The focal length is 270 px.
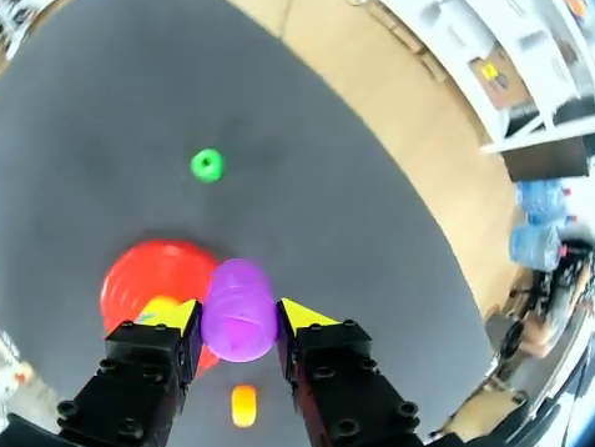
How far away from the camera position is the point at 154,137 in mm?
260

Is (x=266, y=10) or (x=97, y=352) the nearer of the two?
(x=97, y=352)

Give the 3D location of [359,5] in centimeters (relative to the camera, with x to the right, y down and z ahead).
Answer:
(41.2, -115.9, 105.0)

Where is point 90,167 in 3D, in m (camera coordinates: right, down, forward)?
(-0.249, -0.066, 0.244)

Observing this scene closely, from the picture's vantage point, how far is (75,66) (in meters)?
0.220

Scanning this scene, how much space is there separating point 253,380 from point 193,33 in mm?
470

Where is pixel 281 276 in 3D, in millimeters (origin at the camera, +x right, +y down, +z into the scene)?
(-18, 62, 304)

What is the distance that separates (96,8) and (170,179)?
33.2cm

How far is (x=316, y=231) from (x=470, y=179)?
4.498 feet

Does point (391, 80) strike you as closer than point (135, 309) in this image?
No

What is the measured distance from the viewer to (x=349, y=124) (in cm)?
30.7

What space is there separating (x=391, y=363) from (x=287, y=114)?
385mm

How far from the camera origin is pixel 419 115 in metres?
1.153

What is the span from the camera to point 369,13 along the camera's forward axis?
1061 millimetres

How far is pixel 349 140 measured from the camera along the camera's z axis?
1.012ft

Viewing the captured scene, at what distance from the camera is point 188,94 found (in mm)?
265

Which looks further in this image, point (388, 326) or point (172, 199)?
point (388, 326)

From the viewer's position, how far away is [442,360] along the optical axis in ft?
1.242

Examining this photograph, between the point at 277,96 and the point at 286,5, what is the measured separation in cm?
115.9

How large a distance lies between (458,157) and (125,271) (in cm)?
150.4

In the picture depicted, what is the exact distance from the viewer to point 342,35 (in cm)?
104.8
